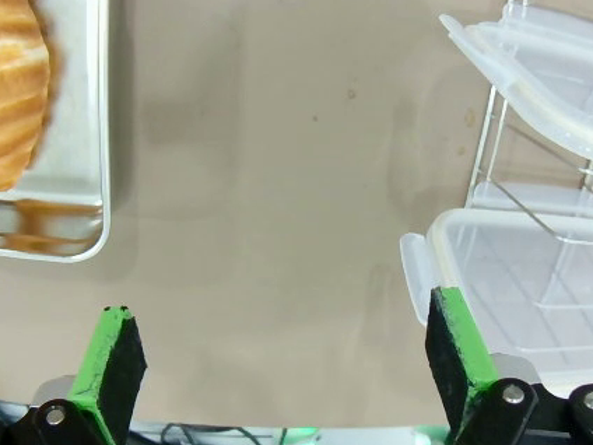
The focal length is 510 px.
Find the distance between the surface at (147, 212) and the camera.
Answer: Around 32.3cm.
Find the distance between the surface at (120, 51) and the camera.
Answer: Around 27.4cm.
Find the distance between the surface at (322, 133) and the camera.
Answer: Around 30.5cm.
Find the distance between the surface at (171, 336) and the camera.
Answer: Around 37.2cm.
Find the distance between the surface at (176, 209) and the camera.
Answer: Around 32.3cm.
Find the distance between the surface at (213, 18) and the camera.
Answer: Around 26.9cm.
